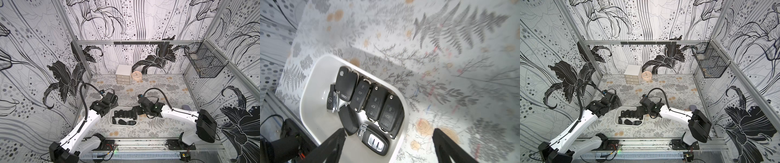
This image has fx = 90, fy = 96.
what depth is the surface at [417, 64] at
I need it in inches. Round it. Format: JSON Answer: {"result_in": 8}
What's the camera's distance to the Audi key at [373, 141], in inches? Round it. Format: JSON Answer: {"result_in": 8}
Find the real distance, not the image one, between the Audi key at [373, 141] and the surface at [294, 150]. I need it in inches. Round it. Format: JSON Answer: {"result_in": 10}
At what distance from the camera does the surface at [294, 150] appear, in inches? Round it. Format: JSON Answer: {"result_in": 10}
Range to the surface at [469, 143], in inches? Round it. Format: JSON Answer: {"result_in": 6}
